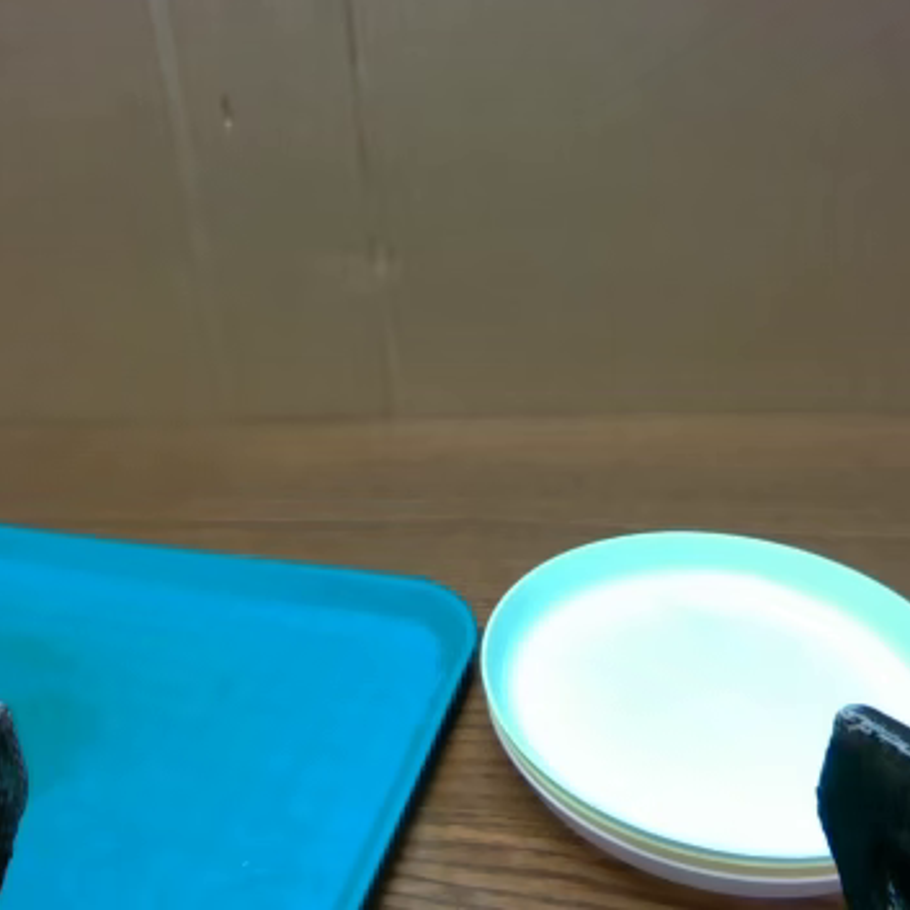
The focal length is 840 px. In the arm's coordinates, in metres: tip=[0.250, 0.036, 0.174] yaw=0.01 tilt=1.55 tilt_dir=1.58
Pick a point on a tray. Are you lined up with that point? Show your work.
Tray: at (228, 687)
Spot straight below the gripper: below the picture
Gap right in the picture ≈ -0.107 m
Gap up in the picture ≈ 0.225 m
Picture right, in the arm's axes = (cos(yaw), sin(yaw)) = (cos(0.01), sin(0.01)) = (1.000, 0.010)
Picture up, in the arm's axes = (-sin(yaw), cos(yaw)) = (-0.010, 1.000)
Move = gap right * picture right + gap up * picture up = -0.107 * (1.000, 0.010) + 0.225 * (-0.010, 1.000) = (-0.109, 0.224) m
Goal = tip + move = (0.250, 0.036) + (-0.109, 0.224) = (0.141, 0.260) m
Distance to move = sqrt((-0.109)^2 + 0.224^2) = 0.249 m
Lined up (within 0.02 m)? 0.249 >= 0.02, so no
